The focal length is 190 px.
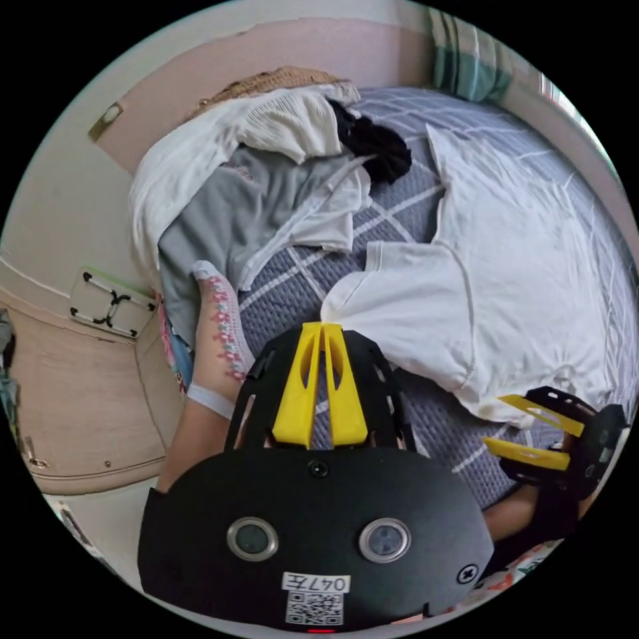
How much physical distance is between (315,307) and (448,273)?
0.214 meters

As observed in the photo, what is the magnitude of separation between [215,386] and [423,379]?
283 mm

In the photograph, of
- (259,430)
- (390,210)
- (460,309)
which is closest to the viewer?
(259,430)

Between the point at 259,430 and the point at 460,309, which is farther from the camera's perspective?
the point at 460,309

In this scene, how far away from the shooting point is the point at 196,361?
22.8 cm

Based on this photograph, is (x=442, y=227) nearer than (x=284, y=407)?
No

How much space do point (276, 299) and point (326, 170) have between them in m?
0.243

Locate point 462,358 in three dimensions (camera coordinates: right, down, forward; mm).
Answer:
(186, 44, 204)

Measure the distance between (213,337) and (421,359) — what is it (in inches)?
10.99

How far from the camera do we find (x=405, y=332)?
231mm

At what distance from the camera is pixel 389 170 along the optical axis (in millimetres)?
254

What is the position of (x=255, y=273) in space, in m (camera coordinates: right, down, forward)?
(-0.112, -0.087, 0.296)

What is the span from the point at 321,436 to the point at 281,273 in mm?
265

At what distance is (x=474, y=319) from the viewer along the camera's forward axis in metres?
0.224

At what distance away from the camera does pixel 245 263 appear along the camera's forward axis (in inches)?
11.53

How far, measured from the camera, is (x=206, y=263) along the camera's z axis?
0.885ft

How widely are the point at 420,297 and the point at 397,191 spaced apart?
0.228m

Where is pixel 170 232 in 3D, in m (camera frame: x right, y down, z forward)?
(-0.264, -0.161, 0.237)

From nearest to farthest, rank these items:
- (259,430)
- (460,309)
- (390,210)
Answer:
(259,430), (460,309), (390,210)

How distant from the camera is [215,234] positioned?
0.897 ft

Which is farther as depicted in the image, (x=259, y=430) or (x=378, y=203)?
(x=378, y=203)

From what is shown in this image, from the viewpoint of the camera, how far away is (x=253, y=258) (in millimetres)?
295

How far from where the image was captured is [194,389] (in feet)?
0.680
